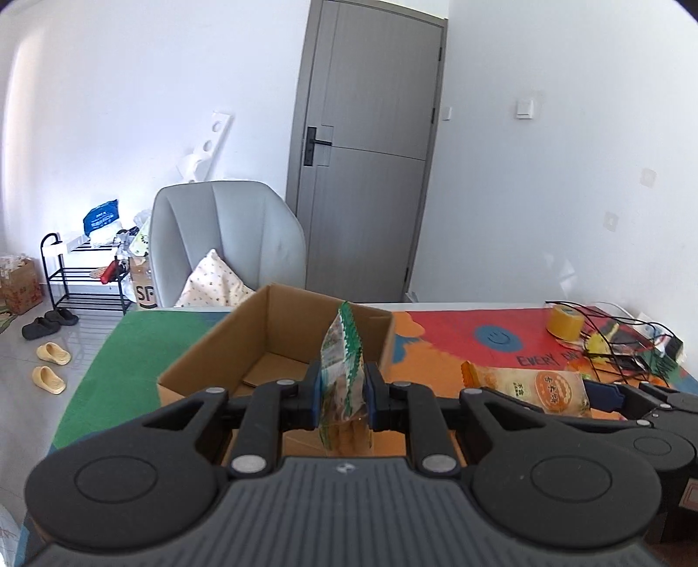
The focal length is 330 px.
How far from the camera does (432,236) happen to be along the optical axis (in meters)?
1.865

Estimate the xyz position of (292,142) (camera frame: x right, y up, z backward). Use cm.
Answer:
(-29.0, 83.0, -165.2)

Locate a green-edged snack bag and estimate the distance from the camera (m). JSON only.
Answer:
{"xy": [343, 370], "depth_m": 0.126}

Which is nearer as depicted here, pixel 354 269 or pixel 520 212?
pixel 520 212

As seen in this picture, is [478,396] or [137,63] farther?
[137,63]

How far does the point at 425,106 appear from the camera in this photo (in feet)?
5.601

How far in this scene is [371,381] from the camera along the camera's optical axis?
0.119 m

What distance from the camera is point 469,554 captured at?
0.115 feet

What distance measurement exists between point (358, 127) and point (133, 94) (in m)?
1.357

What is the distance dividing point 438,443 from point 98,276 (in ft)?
6.948

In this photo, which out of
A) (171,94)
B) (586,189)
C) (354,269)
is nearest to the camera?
(586,189)

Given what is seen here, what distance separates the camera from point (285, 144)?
1651mm

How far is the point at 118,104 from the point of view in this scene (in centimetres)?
129.7

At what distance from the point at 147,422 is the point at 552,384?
0.675 ft

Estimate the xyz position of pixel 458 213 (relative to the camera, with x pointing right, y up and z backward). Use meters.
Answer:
(0.598, 0.414, -1.604)

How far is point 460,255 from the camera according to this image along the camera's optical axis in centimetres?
158.6

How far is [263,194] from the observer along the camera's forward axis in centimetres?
90.6

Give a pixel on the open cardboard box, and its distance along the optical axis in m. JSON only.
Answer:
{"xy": [244, 340], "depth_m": 0.335}

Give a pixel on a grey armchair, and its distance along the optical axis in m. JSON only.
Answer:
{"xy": [227, 235], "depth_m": 0.863}

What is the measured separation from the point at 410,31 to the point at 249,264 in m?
1.745
